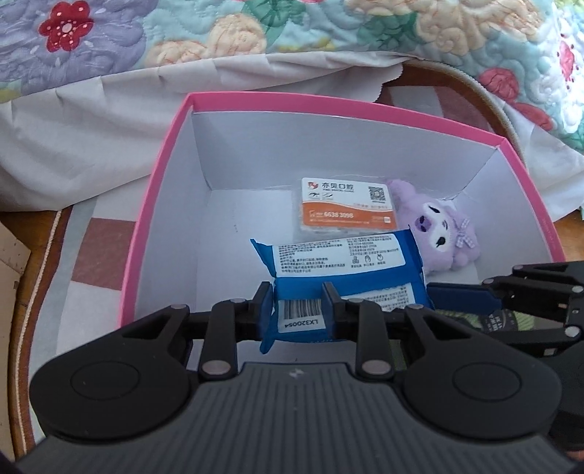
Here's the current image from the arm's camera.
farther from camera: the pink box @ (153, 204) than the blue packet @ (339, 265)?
No
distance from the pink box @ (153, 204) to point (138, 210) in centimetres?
Roughly 13.6 centimeters
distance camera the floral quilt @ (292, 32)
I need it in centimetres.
Roughly 19.4 centimeters
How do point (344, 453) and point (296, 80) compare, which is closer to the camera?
Point (344, 453)
